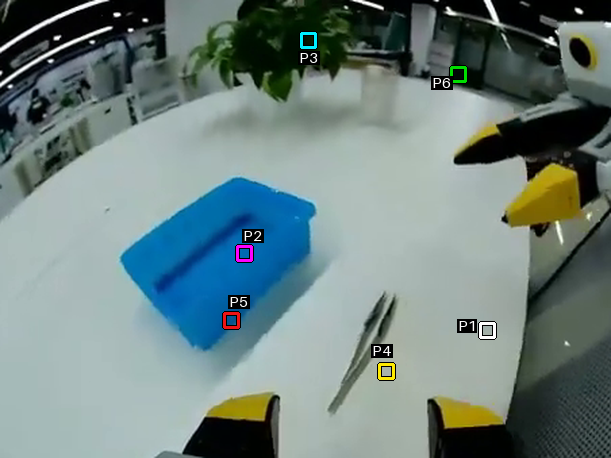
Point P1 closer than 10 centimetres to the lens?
No
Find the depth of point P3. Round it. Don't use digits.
Fifty-one centimetres
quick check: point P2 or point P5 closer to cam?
Point P5
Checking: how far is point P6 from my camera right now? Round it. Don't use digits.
Four hundred seventy-seven centimetres
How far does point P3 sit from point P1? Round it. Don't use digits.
Sixty centimetres
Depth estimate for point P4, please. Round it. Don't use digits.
Nineteen centimetres
